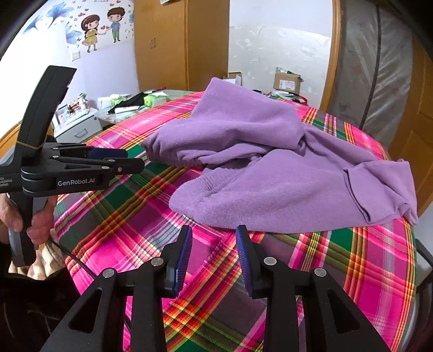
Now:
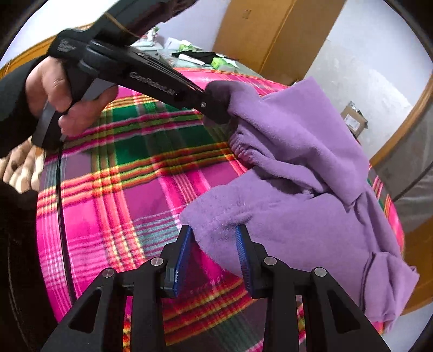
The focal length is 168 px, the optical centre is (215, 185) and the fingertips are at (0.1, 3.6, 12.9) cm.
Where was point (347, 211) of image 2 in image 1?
[302, 154]
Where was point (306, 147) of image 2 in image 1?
[229, 131]
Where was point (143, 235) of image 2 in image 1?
[154, 241]
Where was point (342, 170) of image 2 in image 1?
[271, 129]
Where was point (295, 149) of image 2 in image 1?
[224, 137]
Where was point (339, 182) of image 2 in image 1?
[275, 138]
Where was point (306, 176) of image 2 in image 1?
[245, 149]
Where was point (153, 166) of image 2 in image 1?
[140, 198]
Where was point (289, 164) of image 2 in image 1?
[227, 149]
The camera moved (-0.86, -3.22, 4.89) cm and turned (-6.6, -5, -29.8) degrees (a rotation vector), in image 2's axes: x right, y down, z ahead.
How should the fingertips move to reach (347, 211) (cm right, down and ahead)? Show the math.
Match in image 1: (302, 154)
Lens distortion: too large to triangulate
Estimated depth: about 16.0 cm
Right of the camera: about 16.4 cm
Down from the camera: about 3.3 cm
Offset = (right, down, depth) - fingertips = (16.4, 3.3, 16.0) - (0.1, 3.6, 12.9) = (16.3, -0.3, 3.1) cm
Would the fingertips close on that exact spot? no
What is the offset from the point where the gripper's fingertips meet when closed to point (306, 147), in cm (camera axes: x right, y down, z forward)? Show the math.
Match in image 1: (229, 131)
Lens distortion: too large to triangulate
Estimated depth: about 13.5 cm
Right of the camera: about 8.3 cm
Down from the camera: about -3.5 cm
Offset = (right, down, depth) - fingertips = (8.3, -3.5, 13.5) - (0.1, 3.6, 12.9) = (8.2, -7.1, 0.6) cm
Would the fingertips close on that exact spot? no
